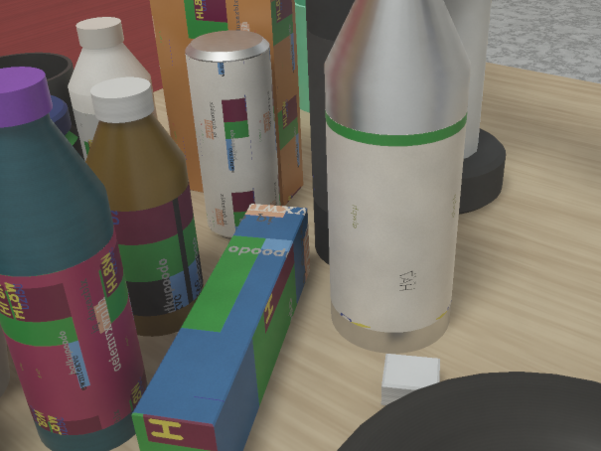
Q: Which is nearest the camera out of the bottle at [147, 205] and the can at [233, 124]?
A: The bottle
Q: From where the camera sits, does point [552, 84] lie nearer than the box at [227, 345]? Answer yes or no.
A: No
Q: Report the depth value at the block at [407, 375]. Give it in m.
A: Roughly 0.35 metres
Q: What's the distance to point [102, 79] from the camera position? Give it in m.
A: Roughly 0.48 metres
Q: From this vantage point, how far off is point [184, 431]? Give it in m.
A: Roughly 0.29 metres
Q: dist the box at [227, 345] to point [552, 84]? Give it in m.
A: Roughly 0.52 metres
